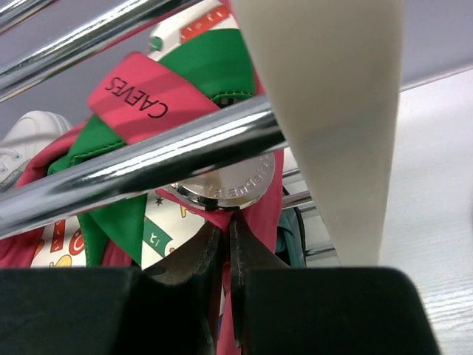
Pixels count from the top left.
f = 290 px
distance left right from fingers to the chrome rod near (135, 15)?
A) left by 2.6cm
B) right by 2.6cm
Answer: A) left by 2.6cm
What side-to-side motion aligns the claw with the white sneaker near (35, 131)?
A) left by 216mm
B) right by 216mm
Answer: A) left by 216mm
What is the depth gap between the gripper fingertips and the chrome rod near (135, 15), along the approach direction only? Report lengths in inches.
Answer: 0.6in
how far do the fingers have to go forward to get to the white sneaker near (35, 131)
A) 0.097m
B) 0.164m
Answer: B) 0.164m
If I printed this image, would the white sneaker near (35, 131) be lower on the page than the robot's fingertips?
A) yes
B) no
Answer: B) no
